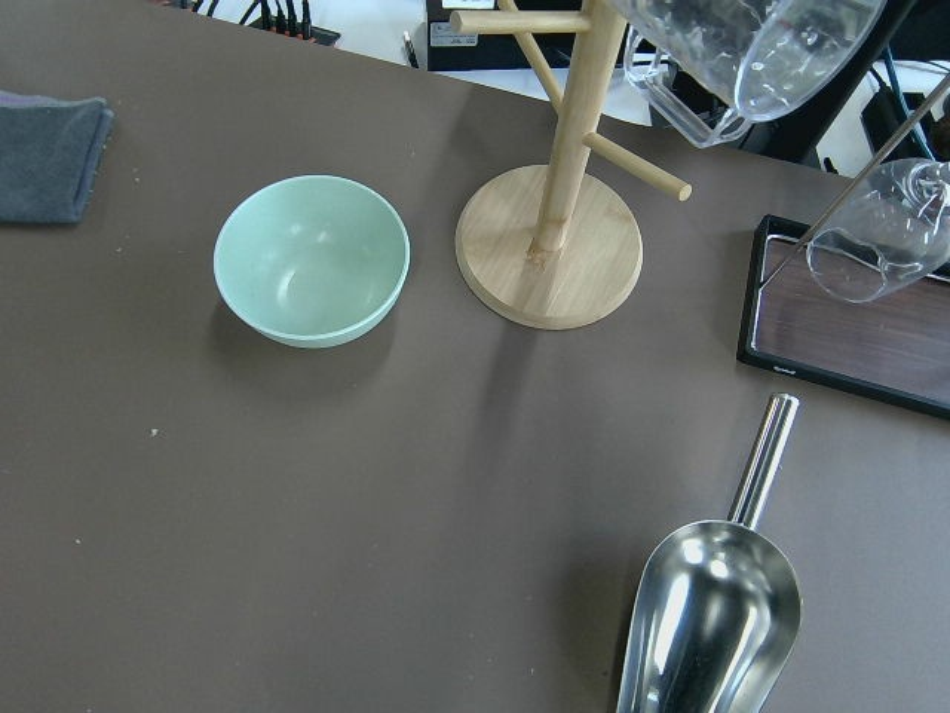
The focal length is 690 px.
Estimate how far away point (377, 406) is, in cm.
49.4
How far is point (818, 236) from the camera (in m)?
0.498
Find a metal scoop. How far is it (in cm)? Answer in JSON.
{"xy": [717, 609], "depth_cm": 42.7}
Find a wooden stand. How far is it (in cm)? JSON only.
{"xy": [549, 251], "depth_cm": 54.0}
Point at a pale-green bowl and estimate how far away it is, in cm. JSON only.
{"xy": [312, 253], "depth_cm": 52.5}
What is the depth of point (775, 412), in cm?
45.0
